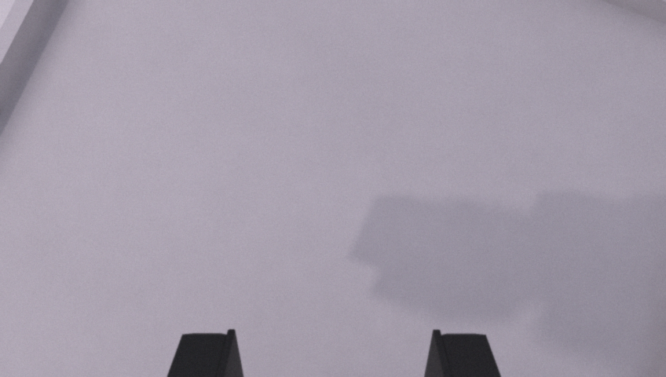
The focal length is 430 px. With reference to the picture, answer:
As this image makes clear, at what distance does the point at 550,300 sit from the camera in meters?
0.164

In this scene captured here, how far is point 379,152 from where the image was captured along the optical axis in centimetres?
16.9

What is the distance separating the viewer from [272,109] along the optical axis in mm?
170

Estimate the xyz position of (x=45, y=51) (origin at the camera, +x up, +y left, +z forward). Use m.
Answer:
(0.054, 0.114, 0.169)

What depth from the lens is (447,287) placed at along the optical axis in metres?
0.163

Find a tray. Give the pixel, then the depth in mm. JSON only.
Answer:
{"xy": [333, 184], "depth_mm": 167}

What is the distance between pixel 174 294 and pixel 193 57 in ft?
0.306

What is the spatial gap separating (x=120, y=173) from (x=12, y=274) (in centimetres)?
5.2

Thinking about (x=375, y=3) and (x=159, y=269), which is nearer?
(x=159, y=269)

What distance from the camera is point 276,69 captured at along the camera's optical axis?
17.2cm

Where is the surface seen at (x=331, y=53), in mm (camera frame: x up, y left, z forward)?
(55, 0, 175)

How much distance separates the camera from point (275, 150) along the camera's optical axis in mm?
168

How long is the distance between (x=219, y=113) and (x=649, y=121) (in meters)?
0.177

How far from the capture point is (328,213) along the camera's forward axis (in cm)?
16.5

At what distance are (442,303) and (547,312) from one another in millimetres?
41

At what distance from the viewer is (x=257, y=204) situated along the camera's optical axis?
0.164 metres
